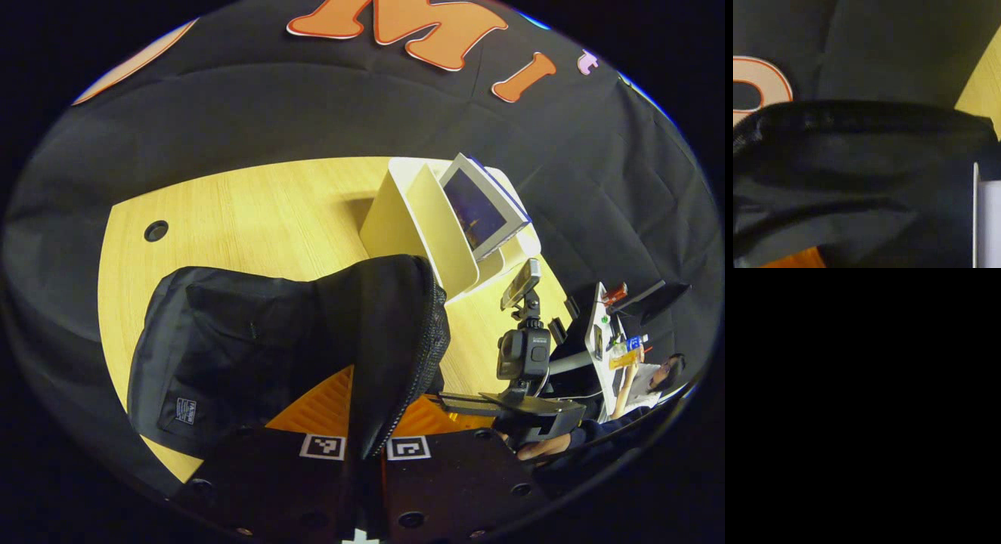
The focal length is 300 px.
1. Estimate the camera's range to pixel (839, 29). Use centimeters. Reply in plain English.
From the viewpoint of this photo, pixel (839, 29) is 51.3 centimeters away.
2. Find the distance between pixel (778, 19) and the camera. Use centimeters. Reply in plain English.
Measured from the camera, pixel (778, 19) is 48.4 centimeters away.
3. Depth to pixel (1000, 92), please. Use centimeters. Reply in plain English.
Measured from the camera, pixel (1000, 92) is 44.6 centimeters away.
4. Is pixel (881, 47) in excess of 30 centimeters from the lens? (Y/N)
Y
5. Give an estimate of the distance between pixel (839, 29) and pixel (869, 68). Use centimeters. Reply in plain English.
The direct distance between pixel (839, 29) and pixel (869, 68) works out to 11.5 centimeters.
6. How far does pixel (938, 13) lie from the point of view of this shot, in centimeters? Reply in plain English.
The picture puts pixel (938, 13) at a depth of 49.4 centimeters.
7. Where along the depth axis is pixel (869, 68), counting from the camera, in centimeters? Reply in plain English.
Pixel (869, 68) lies at roughly 58.1 centimeters from the camera.
